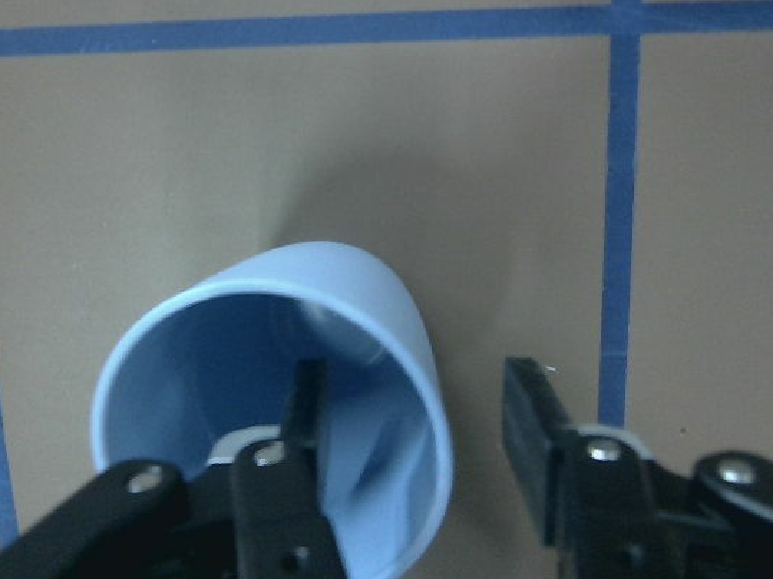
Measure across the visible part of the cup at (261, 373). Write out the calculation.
Real size ≈ 7.6 cm
Endpoints: (140, 320), (451, 457)
Size in the image = √((451 − 140)² + (457 − 320)²) = 340 px
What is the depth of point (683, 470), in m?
0.24
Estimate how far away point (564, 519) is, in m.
0.10
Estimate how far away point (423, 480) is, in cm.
16.1
